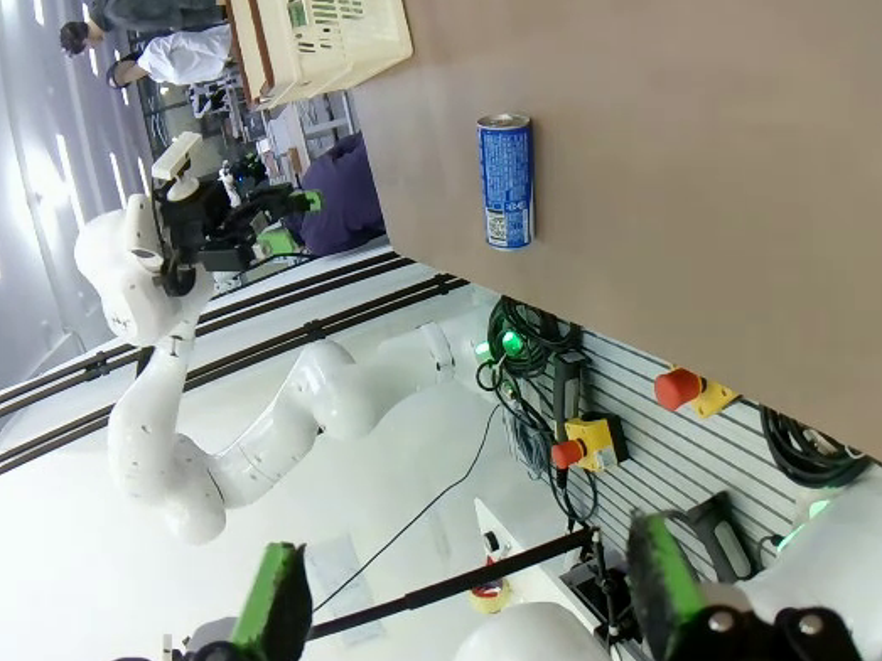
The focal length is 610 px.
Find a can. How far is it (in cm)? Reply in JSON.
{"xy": [506, 161], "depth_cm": 56.5}
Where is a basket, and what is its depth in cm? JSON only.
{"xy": [319, 26], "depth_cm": 68.7}
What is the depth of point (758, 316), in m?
0.385
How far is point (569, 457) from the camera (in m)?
0.886
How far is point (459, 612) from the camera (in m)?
1.811
